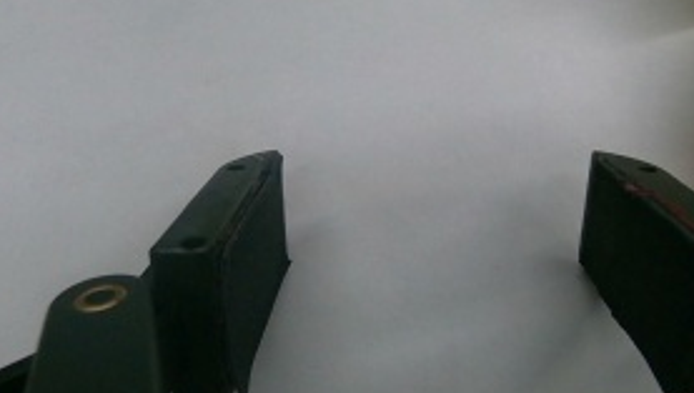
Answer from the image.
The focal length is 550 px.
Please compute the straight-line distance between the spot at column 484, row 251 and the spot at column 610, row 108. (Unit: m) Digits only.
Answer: 0.049
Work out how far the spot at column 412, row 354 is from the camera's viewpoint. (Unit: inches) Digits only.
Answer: 3.9
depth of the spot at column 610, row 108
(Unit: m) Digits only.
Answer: 0.124
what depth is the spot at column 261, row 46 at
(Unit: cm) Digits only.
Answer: 13.5
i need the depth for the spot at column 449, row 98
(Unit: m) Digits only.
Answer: 0.126
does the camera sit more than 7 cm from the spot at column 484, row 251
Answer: yes
